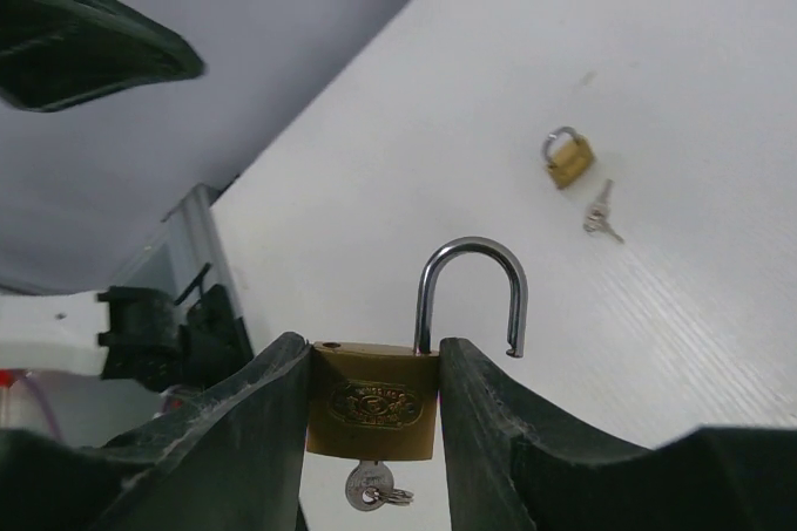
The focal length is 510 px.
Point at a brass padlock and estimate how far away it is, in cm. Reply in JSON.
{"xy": [569, 161], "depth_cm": 38.8}
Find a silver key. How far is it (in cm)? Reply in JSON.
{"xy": [369, 489], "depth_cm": 15.5}
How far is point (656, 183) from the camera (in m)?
0.371
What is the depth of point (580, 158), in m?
0.392
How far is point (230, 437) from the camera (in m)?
0.070
